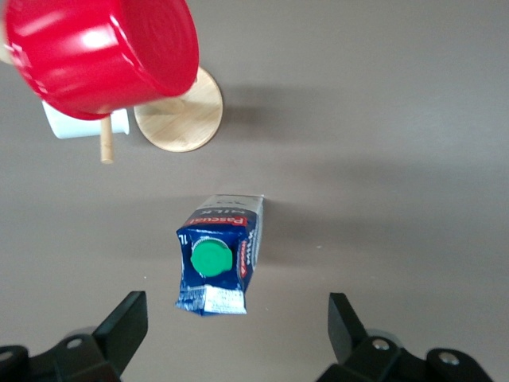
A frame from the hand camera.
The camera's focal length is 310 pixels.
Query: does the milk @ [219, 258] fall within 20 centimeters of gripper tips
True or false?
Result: True.
